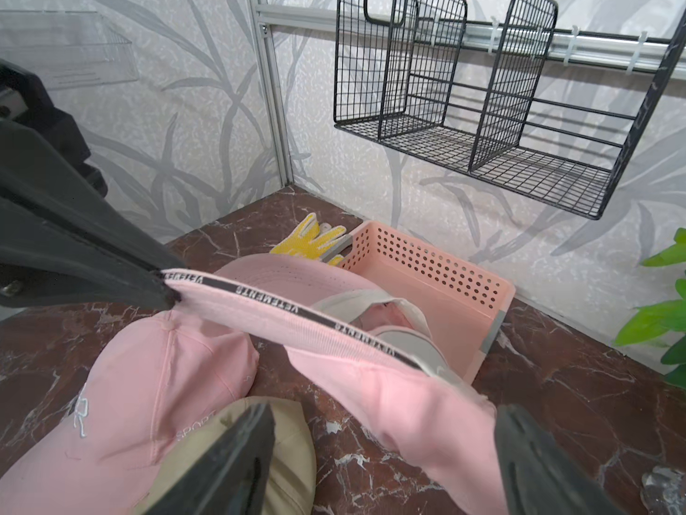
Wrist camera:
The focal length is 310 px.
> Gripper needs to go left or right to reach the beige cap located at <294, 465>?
Left.
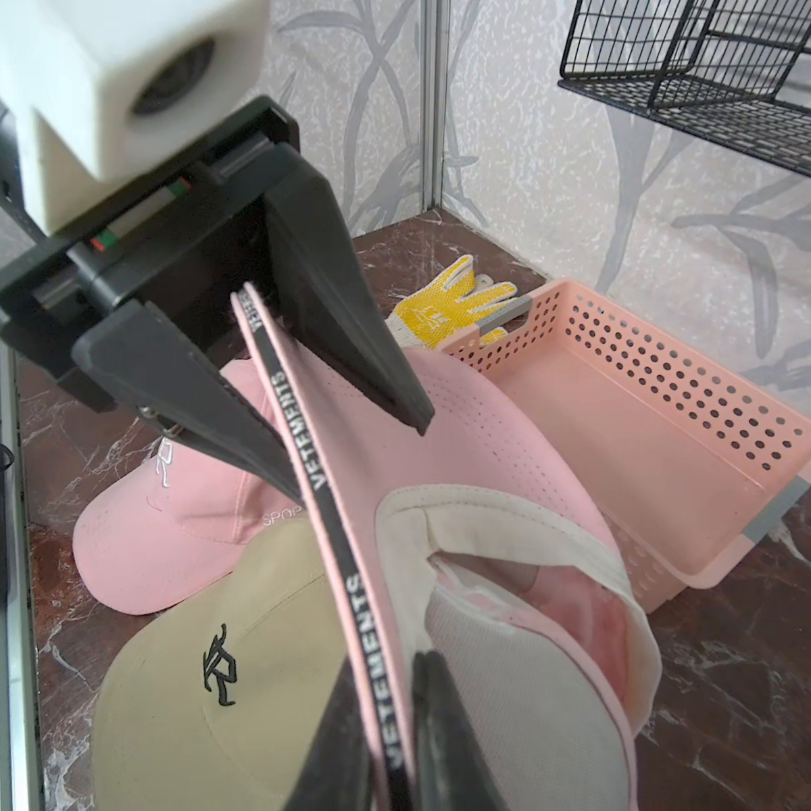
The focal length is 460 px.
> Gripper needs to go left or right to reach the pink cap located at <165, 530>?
Left.
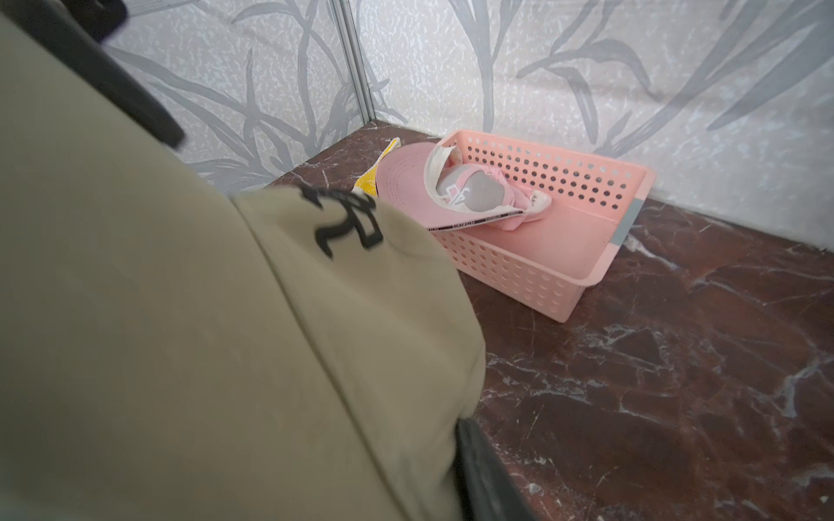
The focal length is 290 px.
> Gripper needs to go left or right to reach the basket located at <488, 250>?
Right.
